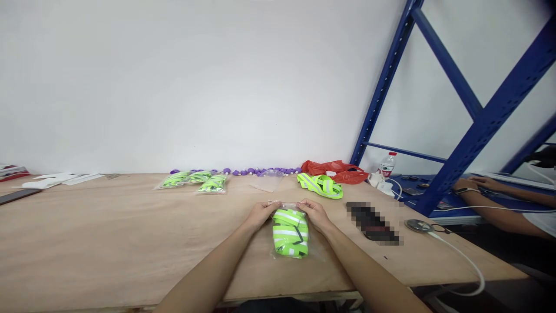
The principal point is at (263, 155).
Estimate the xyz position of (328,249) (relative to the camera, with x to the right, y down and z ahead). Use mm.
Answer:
(165, 315, 339)

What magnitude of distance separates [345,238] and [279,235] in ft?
0.522

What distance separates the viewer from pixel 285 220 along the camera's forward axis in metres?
0.367

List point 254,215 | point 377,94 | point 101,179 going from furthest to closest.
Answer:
point 101,179 > point 377,94 > point 254,215

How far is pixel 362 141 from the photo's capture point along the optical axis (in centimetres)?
75.8

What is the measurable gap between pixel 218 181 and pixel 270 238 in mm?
366

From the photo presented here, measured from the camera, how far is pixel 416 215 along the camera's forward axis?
48.1 cm

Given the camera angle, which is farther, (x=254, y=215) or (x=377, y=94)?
(x=377, y=94)

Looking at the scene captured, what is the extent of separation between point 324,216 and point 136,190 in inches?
30.62

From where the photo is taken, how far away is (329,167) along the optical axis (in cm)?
80.0

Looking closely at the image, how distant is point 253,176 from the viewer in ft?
2.404

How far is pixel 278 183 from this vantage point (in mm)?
665

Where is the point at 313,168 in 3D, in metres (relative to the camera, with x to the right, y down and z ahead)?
(0.283, 0.098, 0.753)

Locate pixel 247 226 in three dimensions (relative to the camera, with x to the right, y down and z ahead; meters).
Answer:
(-0.041, 0.244, 0.348)

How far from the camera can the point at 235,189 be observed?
61.6 cm

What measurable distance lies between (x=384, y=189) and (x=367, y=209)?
210 millimetres

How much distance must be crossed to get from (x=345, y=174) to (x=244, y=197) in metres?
0.553

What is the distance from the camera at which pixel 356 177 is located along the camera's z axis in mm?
713

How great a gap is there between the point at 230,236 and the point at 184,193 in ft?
1.223

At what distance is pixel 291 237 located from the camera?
1.092 feet

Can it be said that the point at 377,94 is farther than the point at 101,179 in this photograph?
No

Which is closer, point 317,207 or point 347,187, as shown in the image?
point 317,207

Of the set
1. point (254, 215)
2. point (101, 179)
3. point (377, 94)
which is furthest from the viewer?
point (101, 179)
